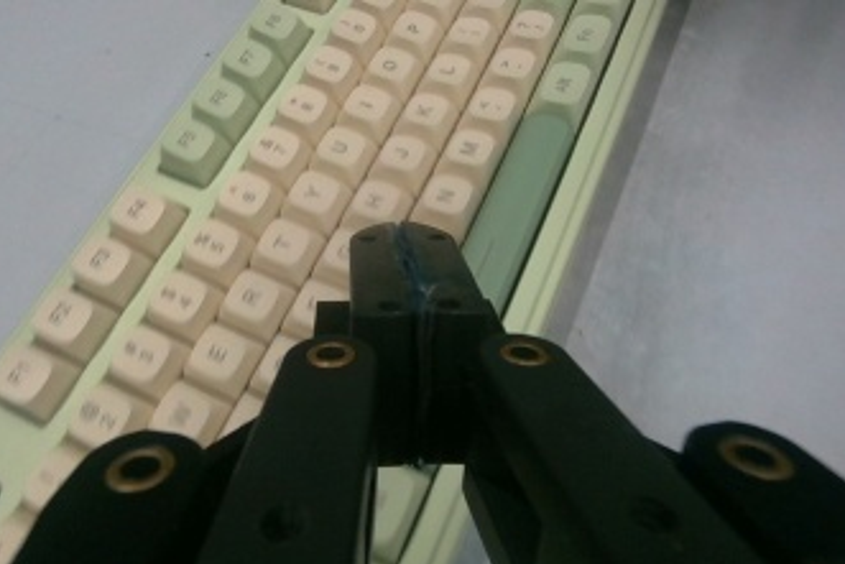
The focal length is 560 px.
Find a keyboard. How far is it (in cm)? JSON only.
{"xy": [376, 111], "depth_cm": 18.1}
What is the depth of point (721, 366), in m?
0.163
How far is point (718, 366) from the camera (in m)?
0.163
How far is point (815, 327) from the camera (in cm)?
16.3
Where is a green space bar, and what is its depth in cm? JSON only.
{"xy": [511, 213], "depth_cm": 16.1}
